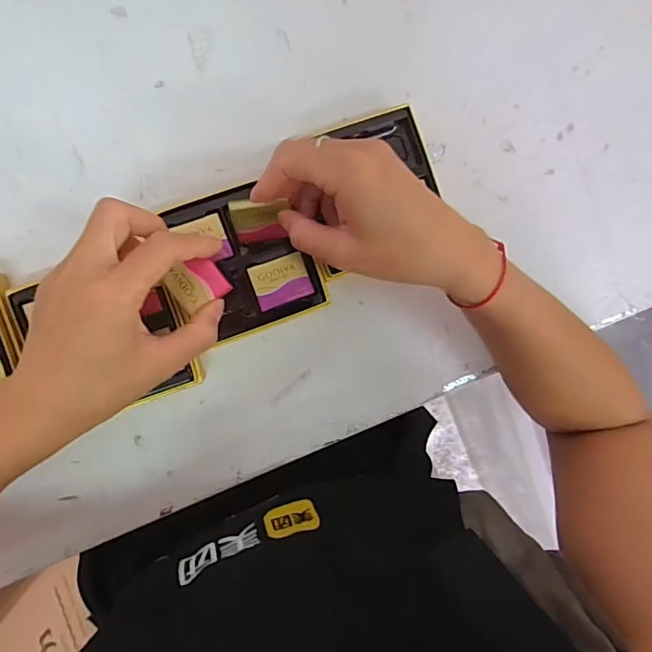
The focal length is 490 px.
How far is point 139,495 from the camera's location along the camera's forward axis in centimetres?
35.9

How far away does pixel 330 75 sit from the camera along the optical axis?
36.1cm

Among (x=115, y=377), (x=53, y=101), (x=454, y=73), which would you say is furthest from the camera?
(x=454, y=73)

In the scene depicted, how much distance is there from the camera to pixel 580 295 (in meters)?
0.40

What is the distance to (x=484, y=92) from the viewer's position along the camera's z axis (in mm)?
376

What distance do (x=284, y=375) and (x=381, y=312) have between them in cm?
8.7

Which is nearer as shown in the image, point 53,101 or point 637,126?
point 53,101

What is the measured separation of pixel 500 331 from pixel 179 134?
0.26 meters

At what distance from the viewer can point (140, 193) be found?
0.35 meters

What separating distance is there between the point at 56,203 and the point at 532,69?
0.37m

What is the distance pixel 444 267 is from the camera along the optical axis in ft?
0.91

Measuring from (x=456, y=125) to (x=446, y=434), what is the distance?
23.97 inches

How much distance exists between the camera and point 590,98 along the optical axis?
1.269 feet

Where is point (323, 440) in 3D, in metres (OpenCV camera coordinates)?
(-0.002, 0.087, 0.372)

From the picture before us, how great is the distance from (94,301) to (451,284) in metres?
0.19

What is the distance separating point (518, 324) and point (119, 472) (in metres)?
0.29

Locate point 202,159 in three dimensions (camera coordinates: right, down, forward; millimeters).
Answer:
(-89, -120, 354)

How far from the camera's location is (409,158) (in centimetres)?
34.9

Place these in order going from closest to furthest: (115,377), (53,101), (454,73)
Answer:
(115,377) < (53,101) < (454,73)

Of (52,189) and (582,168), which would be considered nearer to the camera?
(52,189)

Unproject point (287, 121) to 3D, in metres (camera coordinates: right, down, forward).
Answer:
(-0.028, -0.150, 0.360)

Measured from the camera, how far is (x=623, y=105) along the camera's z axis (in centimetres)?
39.3

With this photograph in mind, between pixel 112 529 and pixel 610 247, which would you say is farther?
pixel 610 247
